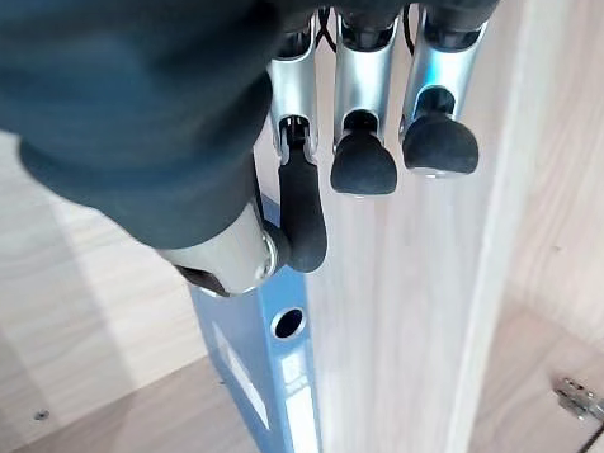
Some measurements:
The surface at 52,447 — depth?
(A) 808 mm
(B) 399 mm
B

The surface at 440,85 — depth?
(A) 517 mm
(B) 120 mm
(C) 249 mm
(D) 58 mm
B

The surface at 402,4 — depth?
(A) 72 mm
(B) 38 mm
A

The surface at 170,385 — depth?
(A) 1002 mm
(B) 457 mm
B

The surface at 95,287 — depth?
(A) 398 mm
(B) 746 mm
A

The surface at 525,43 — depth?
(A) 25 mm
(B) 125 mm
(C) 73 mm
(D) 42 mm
B

